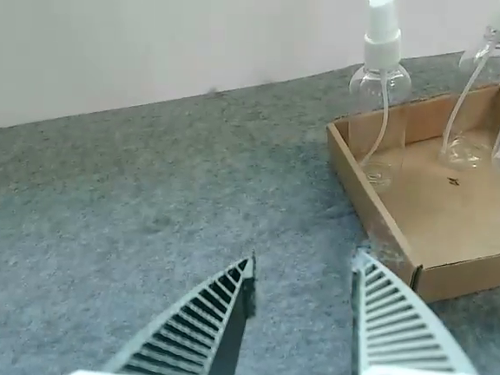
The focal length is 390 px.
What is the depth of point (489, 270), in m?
0.221
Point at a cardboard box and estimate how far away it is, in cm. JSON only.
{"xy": [456, 233], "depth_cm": 27.2}
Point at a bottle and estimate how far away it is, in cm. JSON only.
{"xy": [381, 84], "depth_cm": 25.5}
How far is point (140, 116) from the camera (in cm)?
44.3
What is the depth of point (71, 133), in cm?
43.7
